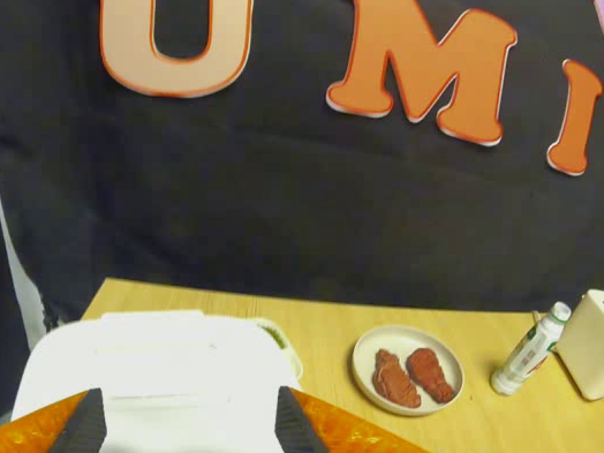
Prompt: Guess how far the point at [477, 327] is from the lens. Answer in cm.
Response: 72 centimeters.

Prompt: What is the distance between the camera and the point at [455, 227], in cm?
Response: 72 centimeters.

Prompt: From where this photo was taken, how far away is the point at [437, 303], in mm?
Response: 825 millimeters.

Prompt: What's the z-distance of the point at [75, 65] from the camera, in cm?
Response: 54 centimeters.

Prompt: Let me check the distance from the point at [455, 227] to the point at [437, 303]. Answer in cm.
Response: 22 centimeters.

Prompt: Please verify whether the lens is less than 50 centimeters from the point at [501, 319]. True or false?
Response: False.

